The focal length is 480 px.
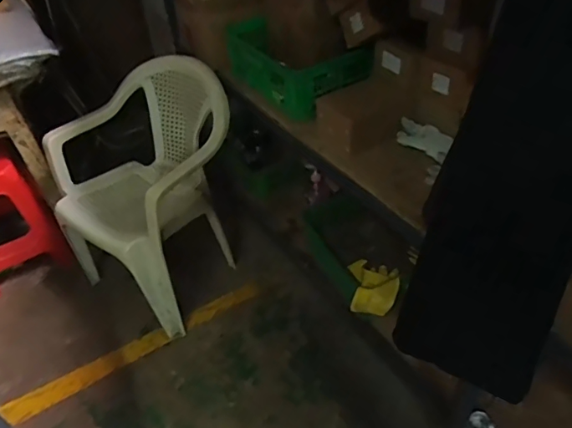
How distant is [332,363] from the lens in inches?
56.67

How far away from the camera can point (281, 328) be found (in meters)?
1.54

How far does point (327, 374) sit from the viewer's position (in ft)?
4.70

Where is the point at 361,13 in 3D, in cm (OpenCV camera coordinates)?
(17.5, -46.3, 109.9)

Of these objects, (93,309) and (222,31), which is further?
(93,309)

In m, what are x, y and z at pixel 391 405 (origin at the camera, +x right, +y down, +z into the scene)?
(0.297, 0.539, 1.337)

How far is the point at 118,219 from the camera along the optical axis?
4.788 ft

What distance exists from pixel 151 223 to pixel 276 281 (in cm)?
56.4

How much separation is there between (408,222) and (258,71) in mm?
592

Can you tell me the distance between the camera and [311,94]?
3.965 feet

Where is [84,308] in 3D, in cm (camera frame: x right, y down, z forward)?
(-72.7, 33.9, 171.2)

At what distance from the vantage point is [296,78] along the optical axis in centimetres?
118.8

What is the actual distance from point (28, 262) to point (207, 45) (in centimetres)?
110.0

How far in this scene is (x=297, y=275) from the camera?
5.466 ft

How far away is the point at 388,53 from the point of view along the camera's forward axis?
113.4cm

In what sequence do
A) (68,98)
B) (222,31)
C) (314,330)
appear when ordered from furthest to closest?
(68,98)
(314,330)
(222,31)

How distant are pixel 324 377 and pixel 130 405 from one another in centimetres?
57.0

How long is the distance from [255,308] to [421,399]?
62.5 cm

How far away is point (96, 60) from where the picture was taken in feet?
7.39

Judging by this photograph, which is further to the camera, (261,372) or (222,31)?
(261,372)

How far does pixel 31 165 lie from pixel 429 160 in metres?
1.28

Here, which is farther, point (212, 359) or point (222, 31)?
point (212, 359)

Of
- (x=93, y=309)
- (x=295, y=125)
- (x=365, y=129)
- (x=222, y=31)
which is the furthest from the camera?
(x=93, y=309)
